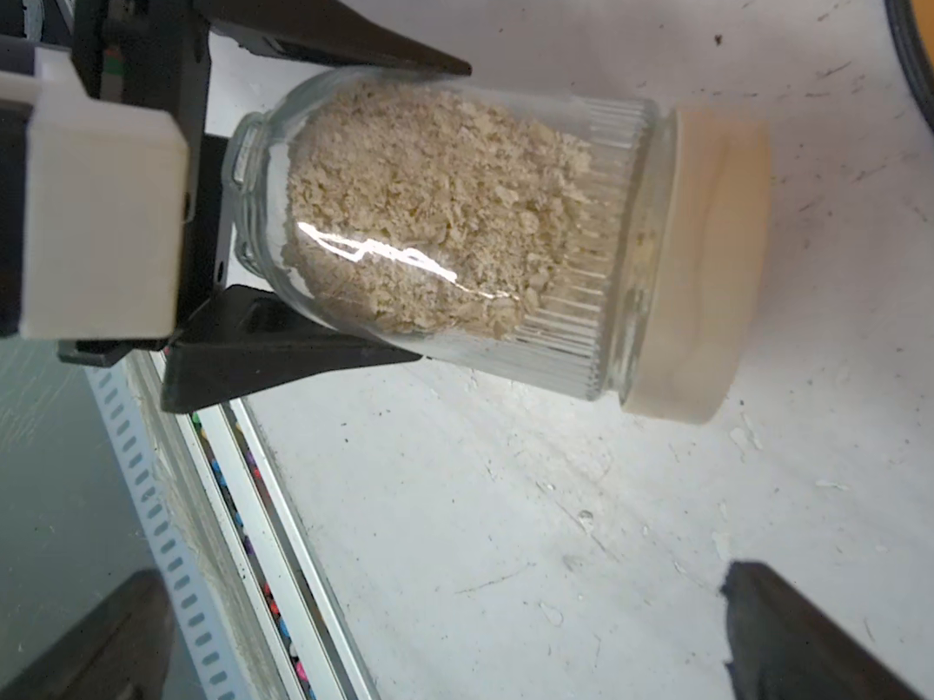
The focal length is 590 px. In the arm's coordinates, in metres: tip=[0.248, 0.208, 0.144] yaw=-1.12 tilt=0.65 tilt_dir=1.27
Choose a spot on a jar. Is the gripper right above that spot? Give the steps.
Jar: at (606, 272)
Going straight down, the gripper lands at: (626, 407)
Offset right in the image ≈ 0.012 m (as if seen from straight overhead; perspective puts the point's pixel left of the landing spot)
Offset up in the image ≈ 0.048 m
Image right, in the arm's axes = (cos(yaw), sin(yaw)) = (cos(-1.12), sin(-1.12)) = (0.436, -0.900)
Image up, in the arm's axes = (-sin(yaw), cos(yaw)) = (0.900, 0.436)
Move = offset right × image right + offset up × image up = 0.012 × (0.436, -0.900) + 0.048 × (0.900, 0.436) = (0.048, 0.010) m
Goal = tip + move = (0.248, 0.208) + (0.048, 0.010) = (0.296, 0.218) m
Distance to move = √(0.048² + 0.010²) = 0.049 m
Lined up (within 0.02 m)? 0.049 ≥ 0.02, so no
